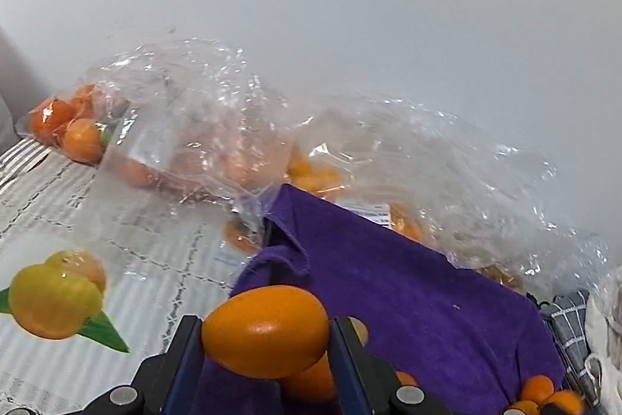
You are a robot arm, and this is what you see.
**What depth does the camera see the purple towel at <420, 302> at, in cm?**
about 30.6cm

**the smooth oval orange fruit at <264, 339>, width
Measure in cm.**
about 4.0cm

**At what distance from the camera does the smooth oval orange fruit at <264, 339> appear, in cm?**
about 10.4cm

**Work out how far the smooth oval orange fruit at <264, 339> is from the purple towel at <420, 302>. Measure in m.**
about 0.247m

